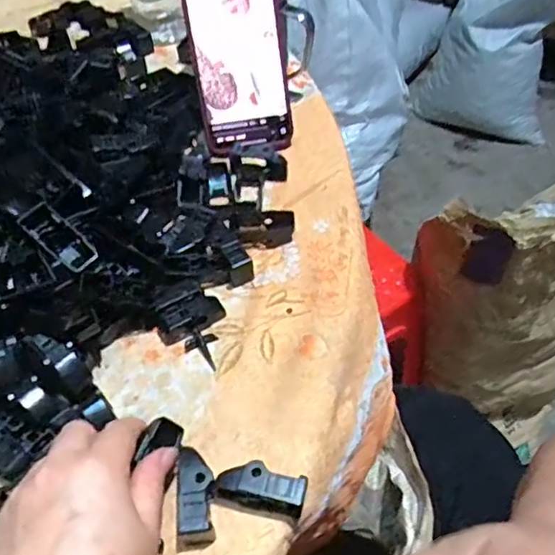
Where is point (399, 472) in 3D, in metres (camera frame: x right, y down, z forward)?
(0.114, 0.185, 0.520)

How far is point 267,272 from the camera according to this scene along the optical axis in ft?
1.375

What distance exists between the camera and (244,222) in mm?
440

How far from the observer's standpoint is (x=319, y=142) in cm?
50.3

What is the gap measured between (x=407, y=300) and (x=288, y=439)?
49.6 cm

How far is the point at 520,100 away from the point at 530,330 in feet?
2.232

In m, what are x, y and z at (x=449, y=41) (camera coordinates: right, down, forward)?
(0.381, -0.515, 1.289)

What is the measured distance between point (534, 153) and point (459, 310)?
0.749m

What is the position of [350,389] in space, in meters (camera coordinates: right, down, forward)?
(0.049, 0.076, 0.374)

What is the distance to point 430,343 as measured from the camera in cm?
82.1

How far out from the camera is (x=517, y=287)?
69.2 cm

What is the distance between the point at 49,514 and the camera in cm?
24.2

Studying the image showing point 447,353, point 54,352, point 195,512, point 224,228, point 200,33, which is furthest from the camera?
point 447,353

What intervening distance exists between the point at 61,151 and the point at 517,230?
18.30 inches

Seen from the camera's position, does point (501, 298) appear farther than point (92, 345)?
Yes

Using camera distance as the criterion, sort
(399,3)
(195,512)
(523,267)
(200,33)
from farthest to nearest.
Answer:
1. (399,3)
2. (523,267)
3. (200,33)
4. (195,512)

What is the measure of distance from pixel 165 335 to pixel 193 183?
0.411ft

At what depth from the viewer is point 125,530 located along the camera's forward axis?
24.9cm

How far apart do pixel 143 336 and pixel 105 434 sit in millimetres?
104

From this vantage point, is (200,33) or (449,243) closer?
(200,33)

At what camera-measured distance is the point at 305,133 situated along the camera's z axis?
50.9 centimetres

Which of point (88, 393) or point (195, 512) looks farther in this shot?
point (88, 393)

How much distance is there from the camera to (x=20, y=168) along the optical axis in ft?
1.250
